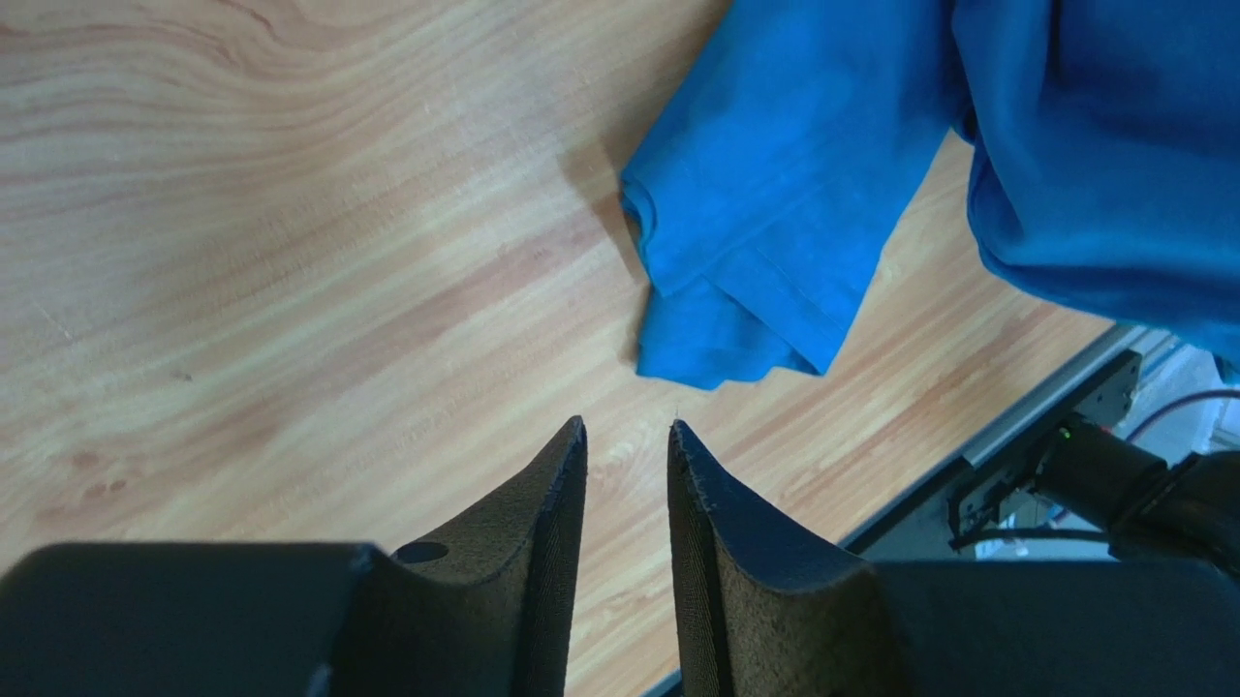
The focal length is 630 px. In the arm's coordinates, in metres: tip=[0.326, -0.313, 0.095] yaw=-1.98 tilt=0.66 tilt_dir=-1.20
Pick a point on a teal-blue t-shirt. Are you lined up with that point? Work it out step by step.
Teal-blue t-shirt: at (786, 188)
Spot straight below the gripper: (508, 317)
Error right in the picture ≈ 0.102 m
Error up in the picture ≈ 0.039 m
Picture right, in the arm's axes = (cos(yaw), sin(yaw)) = (cos(-1.98), sin(-1.98)) = (-0.398, -0.917)
Picture up, in the arm's axes = (-sin(yaw), cos(yaw)) = (0.917, -0.398)
Move = error right × picture right + error up × picture up = 0.102 × (-0.398, -0.917) + 0.039 × (0.917, -0.398) = (-0.005, -0.109) m
Goal = tip + move = (0.326, -0.313) + (-0.005, -0.109) = (0.321, -0.422) m
Distance to move = √((-0.005)² + (-0.109)²) = 0.109 m
Lined up (within 0.02 m)? 0.109 ≥ 0.02, so no
